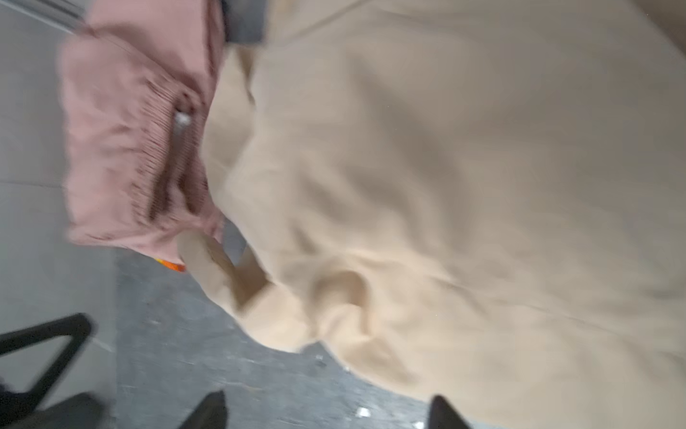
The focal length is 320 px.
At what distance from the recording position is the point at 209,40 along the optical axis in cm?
36.9

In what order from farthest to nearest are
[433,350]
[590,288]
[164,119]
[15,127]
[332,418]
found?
[15,127], [164,119], [332,418], [433,350], [590,288]

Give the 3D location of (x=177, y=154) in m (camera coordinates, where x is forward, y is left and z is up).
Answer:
(0.381, 0.199, 0.067)

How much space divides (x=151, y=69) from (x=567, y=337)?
1.450ft

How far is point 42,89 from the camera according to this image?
537 mm

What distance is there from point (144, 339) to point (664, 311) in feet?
1.902

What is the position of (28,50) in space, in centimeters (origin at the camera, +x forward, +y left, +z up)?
(52.3, 52.8, 25.7)

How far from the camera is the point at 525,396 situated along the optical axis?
18.8 centimetres

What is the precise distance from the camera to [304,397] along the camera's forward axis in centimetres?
33.0

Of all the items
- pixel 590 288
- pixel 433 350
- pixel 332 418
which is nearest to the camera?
pixel 590 288

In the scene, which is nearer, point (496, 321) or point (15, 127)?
point (496, 321)

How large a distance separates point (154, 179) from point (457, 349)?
356 mm

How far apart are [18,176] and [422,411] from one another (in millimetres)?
677

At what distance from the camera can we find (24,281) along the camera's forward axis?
503 mm

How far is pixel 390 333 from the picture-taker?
0.679 feet

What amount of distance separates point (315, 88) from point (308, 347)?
0.789 ft

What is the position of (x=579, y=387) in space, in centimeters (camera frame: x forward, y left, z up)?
(18.9, -13.5, -9.3)

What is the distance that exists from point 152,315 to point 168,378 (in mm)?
90

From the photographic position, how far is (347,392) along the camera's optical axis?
30.6cm

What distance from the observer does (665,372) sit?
17.4 cm

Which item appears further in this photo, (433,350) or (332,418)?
(332,418)

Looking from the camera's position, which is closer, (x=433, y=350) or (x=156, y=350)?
(x=433, y=350)

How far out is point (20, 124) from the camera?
51.0cm
